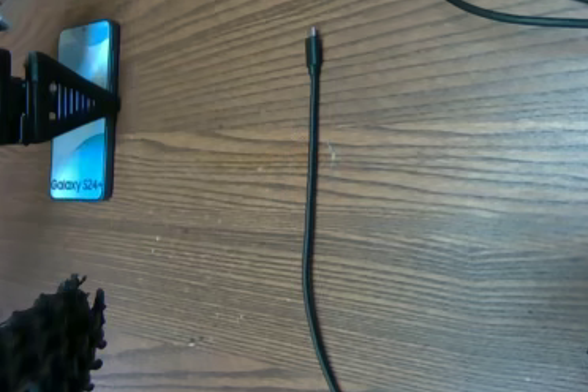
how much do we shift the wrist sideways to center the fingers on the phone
0.245 meters to the left
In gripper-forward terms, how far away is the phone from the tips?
0.369 meters
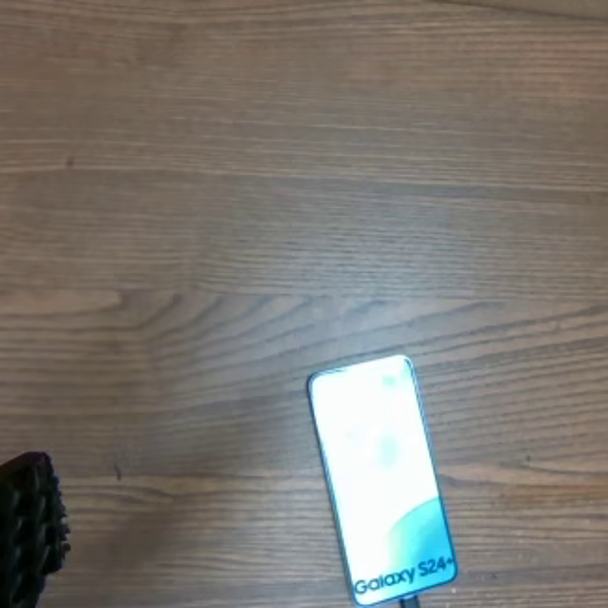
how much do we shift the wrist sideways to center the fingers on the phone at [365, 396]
0.009 meters to the right
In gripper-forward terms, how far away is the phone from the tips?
0.274 meters
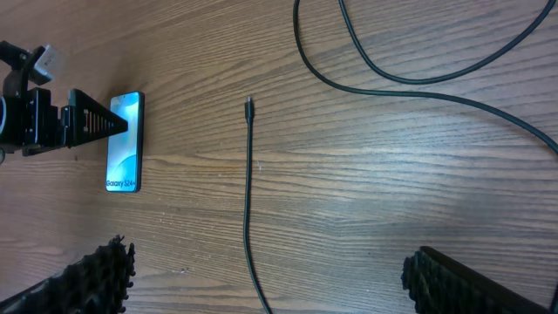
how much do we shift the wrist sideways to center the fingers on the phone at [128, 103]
0.238 meters to the left
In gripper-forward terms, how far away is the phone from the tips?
0.369 meters
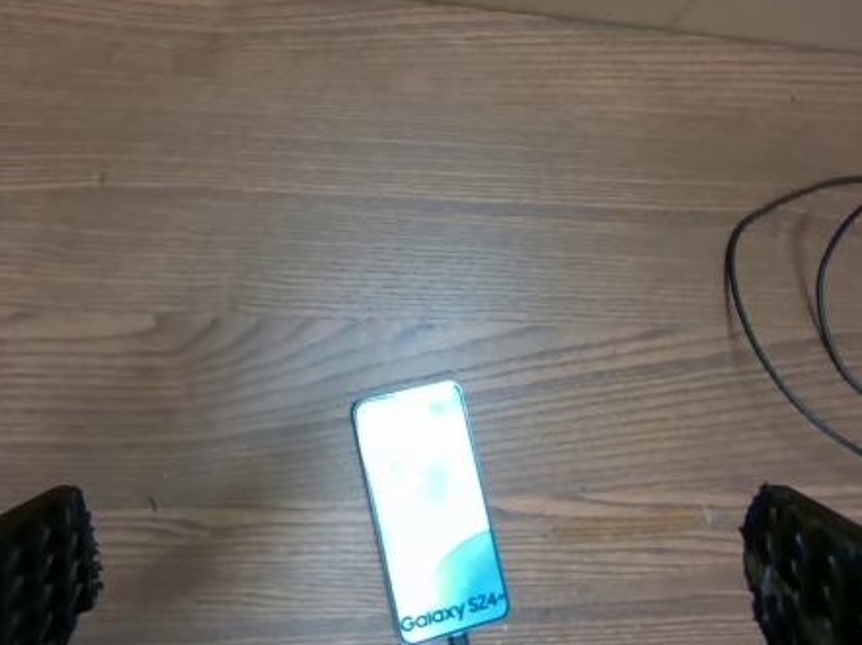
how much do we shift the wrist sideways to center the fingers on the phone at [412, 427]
0.009 meters to the right
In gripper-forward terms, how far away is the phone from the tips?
0.273 meters
